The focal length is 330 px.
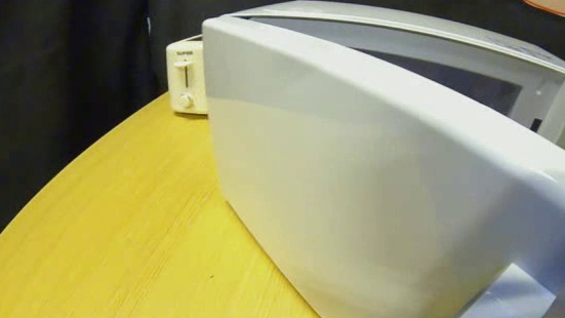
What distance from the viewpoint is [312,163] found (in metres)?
0.172

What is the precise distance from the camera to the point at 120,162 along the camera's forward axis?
0.499 metres

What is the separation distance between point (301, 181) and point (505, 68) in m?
0.212

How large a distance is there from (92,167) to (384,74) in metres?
0.514

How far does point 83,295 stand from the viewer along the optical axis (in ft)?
0.907

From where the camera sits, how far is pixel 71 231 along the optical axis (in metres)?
0.359

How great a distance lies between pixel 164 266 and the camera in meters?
0.317

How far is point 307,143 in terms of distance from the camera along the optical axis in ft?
0.560

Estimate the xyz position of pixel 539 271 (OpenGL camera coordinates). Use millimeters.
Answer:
(75, -35, -69)

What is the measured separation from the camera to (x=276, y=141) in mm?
204

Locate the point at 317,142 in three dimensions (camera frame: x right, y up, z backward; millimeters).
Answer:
(17, 10, -162)

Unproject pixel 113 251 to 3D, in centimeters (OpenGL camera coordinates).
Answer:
(-20.3, -10.9, -33.3)

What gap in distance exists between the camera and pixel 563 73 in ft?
0.663

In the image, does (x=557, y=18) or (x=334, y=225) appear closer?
(x=334, y=225)

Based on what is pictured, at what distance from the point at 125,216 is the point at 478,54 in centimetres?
43.5

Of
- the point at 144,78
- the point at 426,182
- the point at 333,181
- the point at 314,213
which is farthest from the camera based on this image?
the point at 144,78

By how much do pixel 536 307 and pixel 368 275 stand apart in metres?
0.099

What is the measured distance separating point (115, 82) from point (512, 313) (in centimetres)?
91.8

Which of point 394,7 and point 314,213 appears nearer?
point 314,213

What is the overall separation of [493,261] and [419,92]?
0.231ft

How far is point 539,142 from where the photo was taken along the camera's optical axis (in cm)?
7.8

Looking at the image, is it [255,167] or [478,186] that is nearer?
[478,186]

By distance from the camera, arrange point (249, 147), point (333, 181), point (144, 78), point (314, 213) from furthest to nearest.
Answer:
point (144, 78)
point (249, 147)
point (314, 213)
point (333, 181)
